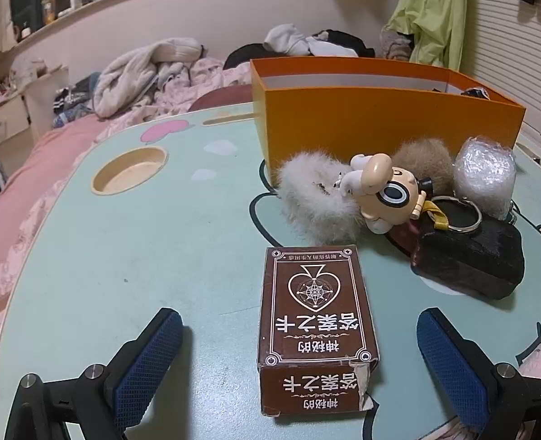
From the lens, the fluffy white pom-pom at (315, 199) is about 13.3 centimetres away.
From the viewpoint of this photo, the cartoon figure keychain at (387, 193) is 11.5 centimetres away.
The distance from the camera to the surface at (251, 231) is 15.6 centimetres.
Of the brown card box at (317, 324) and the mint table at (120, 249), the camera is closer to the brown card box.
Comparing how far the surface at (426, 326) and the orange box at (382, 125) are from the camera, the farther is the orange box at (382, 125).
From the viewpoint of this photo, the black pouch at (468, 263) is 9.9 centimetres away.
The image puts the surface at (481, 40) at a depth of 64.9 centimetres.
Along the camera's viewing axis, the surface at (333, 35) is 98.2 centimetres out.
